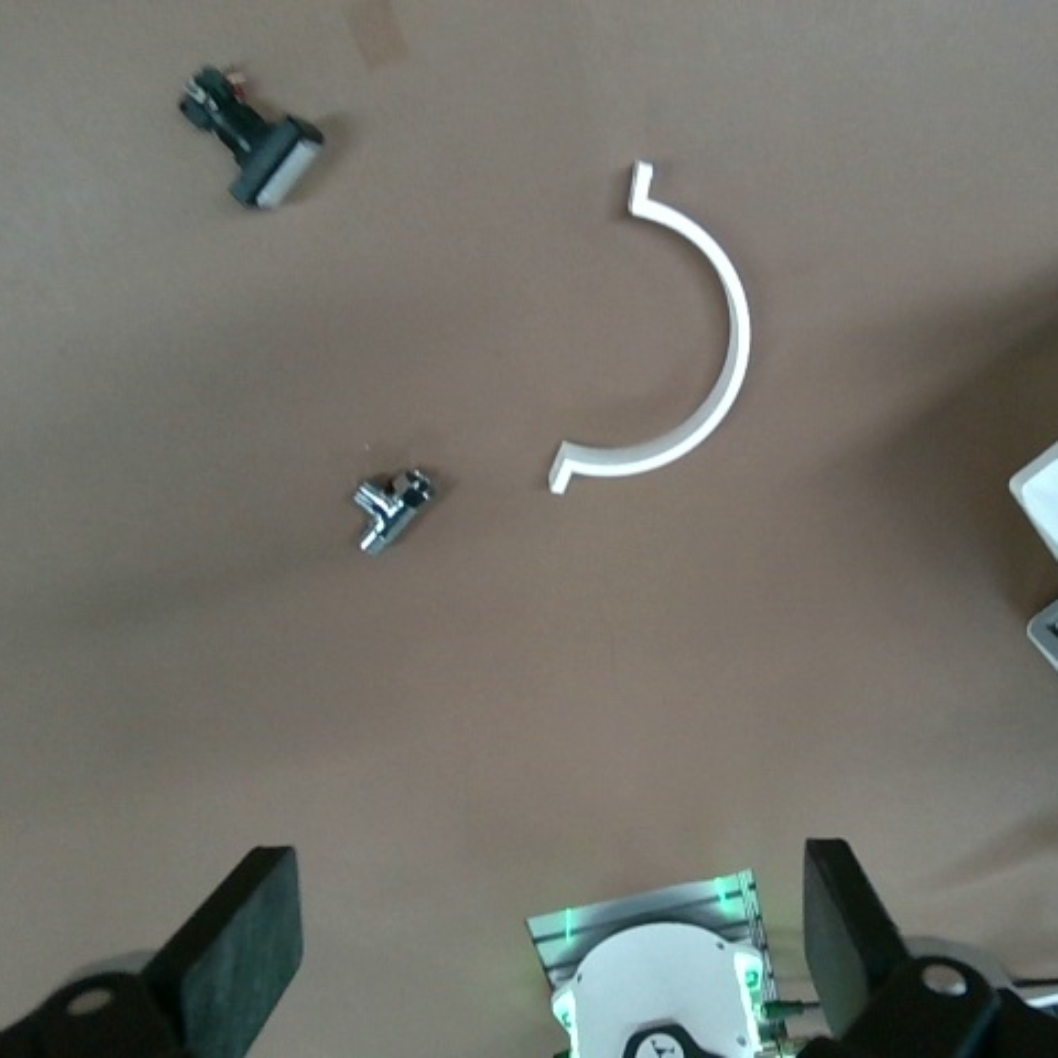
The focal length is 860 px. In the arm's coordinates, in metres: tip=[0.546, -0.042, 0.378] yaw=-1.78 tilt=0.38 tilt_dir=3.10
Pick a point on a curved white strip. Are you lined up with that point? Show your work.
Curved white strip: pixel (655, 452)
Spot straight below the gripper: (544, 354)
Error right in the image ≈ 0.065 m
Error up in the image ≈ -0.059 m
Image right, in the arm's axes = (cos(yaw), sin(yaw)) = (cos(-1.78), sin(-1.78)) = (-0.208, -0.978)
Image up, in the arm's axes = (-sin(yaw), cos(yaw)) = (0.978, -0.208)
Move = error right × image right + error up × image up = 0.065 × (-0.208, -0.978) + (-0.059) × (0.978, -0.208) = (-0.071, -0.051) m
Goal = tip + move = (0.546, -0.042) + (-0.071, -0.051) = (0.475, -0.093) m
Length of the move = √((-0.071)² + (-0.051)²) = 0.087 m
Lined up (within 0.02 m)? 0.087 ≥ 0.02, so no
